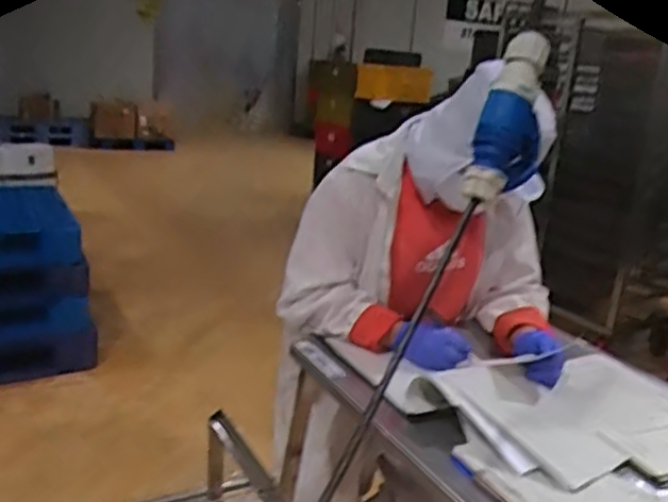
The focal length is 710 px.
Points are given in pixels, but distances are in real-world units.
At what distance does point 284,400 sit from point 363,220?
0.491m

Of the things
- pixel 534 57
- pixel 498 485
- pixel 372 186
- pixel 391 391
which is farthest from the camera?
pixel 372 186

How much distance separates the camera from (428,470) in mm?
951

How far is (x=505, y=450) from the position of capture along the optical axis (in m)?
0.923

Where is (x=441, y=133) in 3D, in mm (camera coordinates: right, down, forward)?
(207, -226, 1355)

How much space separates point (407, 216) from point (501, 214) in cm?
21.2

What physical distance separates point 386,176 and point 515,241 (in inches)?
13.00

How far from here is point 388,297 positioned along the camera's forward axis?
1395 millimetres

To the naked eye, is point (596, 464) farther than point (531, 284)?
No

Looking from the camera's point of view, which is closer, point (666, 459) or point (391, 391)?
point (666, 459)

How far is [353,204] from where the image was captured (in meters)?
1.350

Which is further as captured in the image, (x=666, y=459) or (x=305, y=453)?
(x=305, y=453)

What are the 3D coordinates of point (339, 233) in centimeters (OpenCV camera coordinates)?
(1.1, -3.4, 135.2)

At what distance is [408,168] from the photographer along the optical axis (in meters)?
1.356

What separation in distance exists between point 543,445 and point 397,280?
50.1cm

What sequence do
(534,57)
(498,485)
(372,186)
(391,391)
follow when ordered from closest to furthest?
(534,57), (498,485), (391,391), (372,186)

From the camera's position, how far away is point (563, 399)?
1127 mm

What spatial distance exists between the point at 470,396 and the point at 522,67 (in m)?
0.477

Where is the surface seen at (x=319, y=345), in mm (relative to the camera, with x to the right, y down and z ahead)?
(-27, 175, 1315)

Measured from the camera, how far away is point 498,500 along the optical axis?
33.57 inches

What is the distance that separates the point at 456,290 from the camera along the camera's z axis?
1.468 meters

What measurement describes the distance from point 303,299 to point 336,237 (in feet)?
0.441

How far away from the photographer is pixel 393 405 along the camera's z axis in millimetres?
1074
